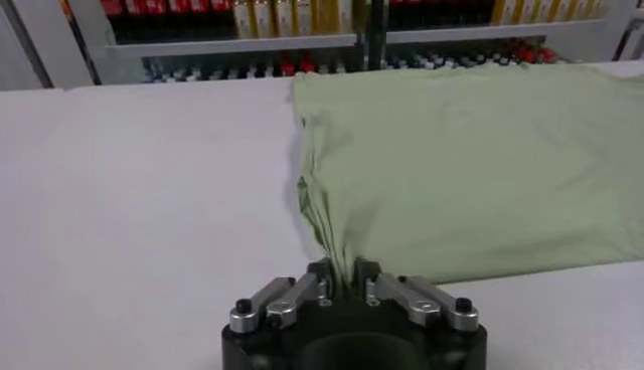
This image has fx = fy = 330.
Q1. closest to cam between pixel column 81, row 350 and pixel column 490, row 15?
A1. Pixel column 81, row 350, I think.

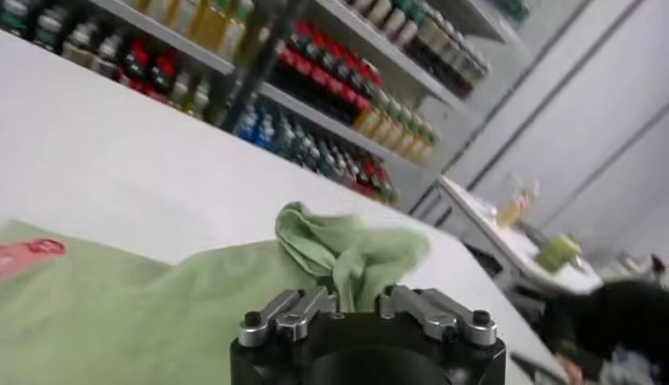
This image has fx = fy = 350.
Q2. closest to cam between pixel column 486, row 199 and pixel column 308, row 88?
A2. Pixel column 308, row 88, I think.

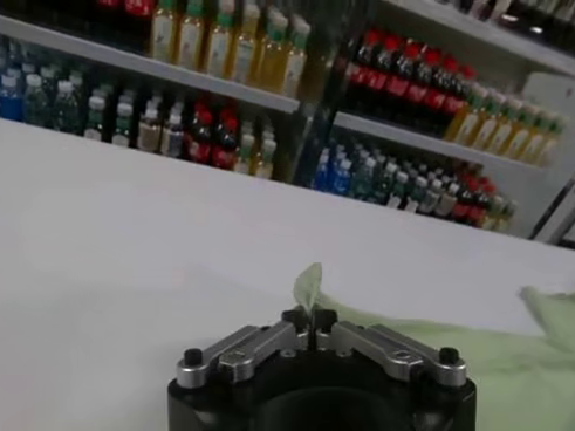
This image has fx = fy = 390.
Q3. closest to cam between pixel column 111, row 351 and pixel column 380, row 122?
A3. Pixel column 111, row 351, I think.

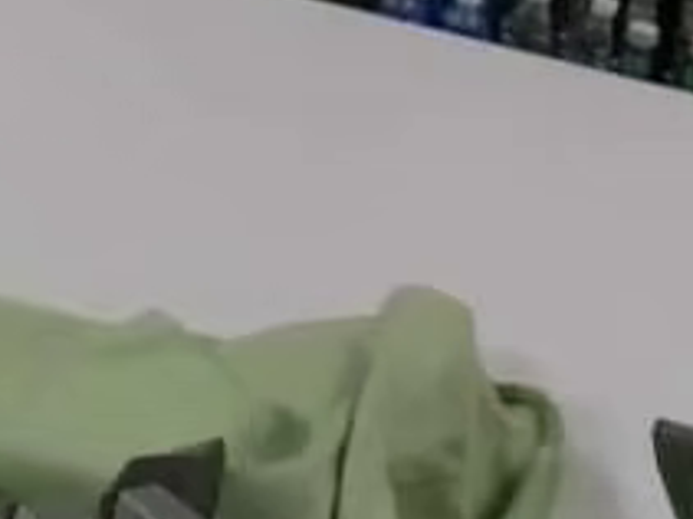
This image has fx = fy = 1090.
Q4. closest to cam between pixel column 70, row 123 and pixel column 14, row 303?
A4. Pixel column 14, row 303, I think.

